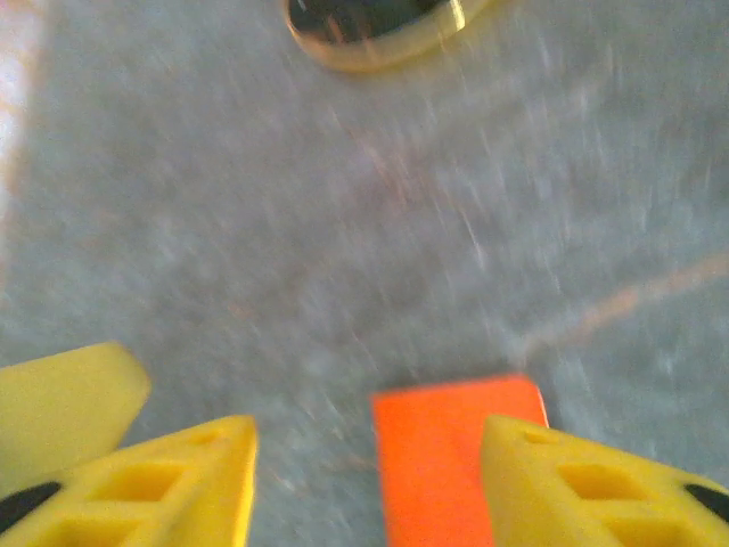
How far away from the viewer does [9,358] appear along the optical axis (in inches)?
15.59

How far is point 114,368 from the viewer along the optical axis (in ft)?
0.33

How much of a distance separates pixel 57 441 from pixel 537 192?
0.18 meters

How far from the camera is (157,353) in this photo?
0.969 feet

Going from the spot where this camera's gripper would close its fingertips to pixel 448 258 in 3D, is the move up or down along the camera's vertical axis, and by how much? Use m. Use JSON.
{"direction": "up", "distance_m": 0.041}

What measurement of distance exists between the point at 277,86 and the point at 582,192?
202 millimetres

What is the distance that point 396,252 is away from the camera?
0.722 ft

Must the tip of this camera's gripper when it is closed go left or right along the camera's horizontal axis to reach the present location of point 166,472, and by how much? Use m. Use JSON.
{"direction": "left", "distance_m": 0.033}

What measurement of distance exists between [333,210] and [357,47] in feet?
0.28

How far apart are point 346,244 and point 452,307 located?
6.8cm

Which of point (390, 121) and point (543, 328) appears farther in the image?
point (390, 121)

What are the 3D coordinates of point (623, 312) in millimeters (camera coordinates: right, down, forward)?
(96, 16, 166)

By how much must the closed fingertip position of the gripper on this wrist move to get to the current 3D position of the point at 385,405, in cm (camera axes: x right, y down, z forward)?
(0.7, 2.4, 10.3)

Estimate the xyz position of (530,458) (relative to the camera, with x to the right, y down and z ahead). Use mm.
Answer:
(26, 31, 72)

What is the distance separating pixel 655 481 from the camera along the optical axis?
0.212 ft

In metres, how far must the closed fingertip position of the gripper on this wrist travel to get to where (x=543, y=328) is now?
0.11

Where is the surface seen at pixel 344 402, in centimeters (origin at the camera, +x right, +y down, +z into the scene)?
(-1.2, 6.5, 21.8)

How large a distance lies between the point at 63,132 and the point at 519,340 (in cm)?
47.1

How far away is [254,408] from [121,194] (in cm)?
22.4

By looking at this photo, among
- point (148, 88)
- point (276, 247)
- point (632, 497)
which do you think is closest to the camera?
point (632, 497)

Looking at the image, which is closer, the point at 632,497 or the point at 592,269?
the point at 632,497

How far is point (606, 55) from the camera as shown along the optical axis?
7.38 inches

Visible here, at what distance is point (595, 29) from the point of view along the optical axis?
19.2cm

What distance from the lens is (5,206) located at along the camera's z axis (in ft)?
1.53

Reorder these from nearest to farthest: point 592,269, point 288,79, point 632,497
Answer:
1. point 632,497
2. point 592,269
3. point 288,79

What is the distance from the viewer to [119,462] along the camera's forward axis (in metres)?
0.07

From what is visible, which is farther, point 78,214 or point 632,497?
point 78,214
